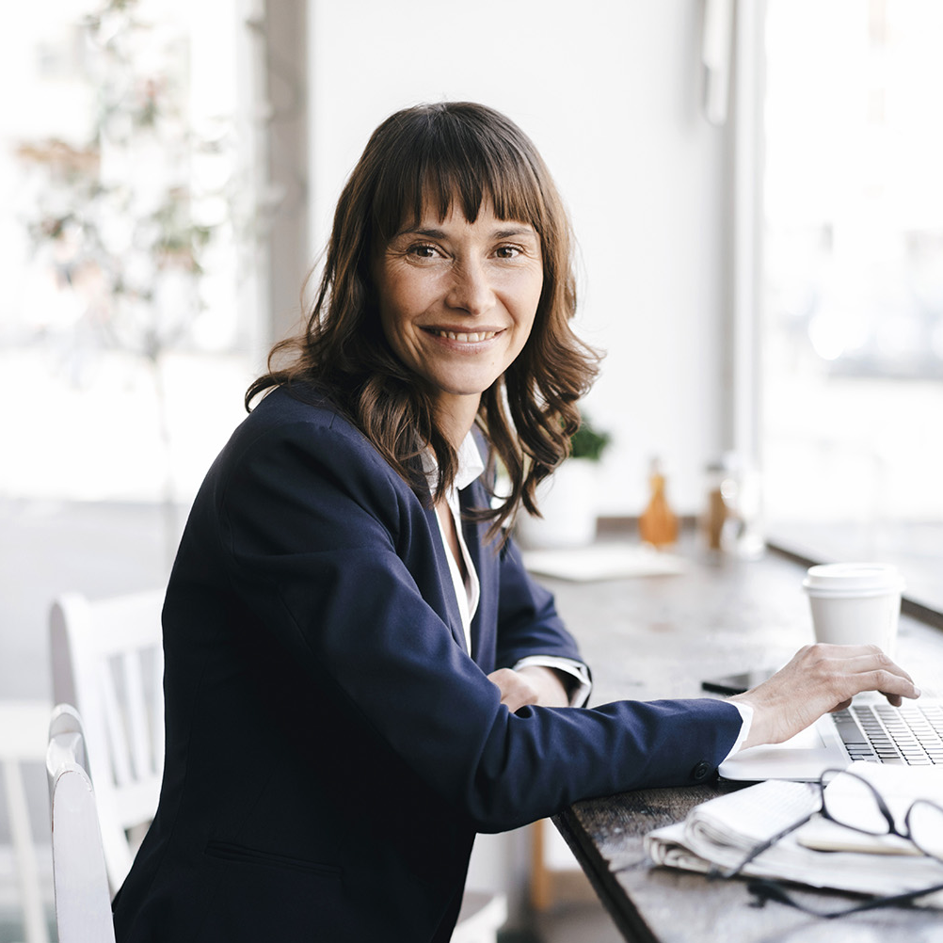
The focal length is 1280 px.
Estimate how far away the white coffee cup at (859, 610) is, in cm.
146.2
